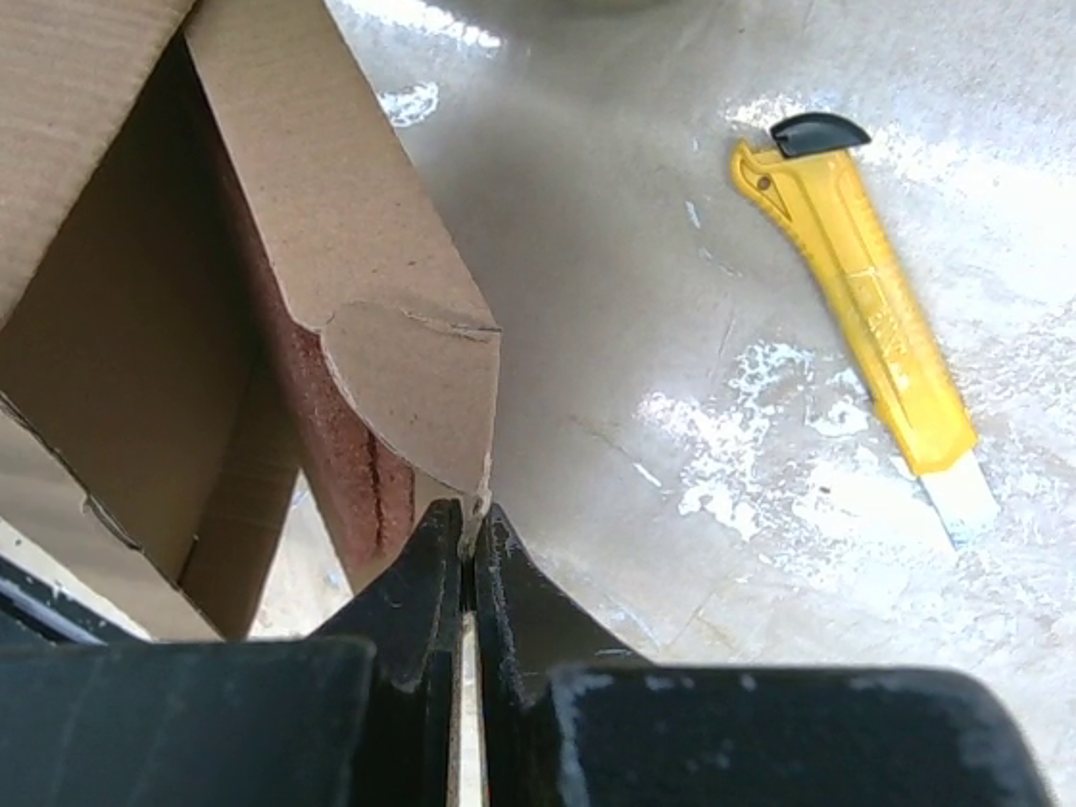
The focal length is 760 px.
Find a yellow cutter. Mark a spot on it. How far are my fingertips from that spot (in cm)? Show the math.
Where the fingertips would meet: at (469, 516), depth ~ 14.9 cm
Yellow cutter: at (804, 183), depth ~ 23.6 cm
Ahead = object depth - fingertip depth = 23.6 - 14.9 = 8.7 cm
Right of the fingertips ~ 10.4 cm
Down from the fingertips ~ -9.4 cm
Distance = sqrt(ahead**2 + right**2 + down**2) = sqrt(8.7**2 + 10.4**2 + (-9.4)**2) = 16.5 cm
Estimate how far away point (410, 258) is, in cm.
12.2
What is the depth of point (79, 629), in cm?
46.6
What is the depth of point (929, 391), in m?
0.241
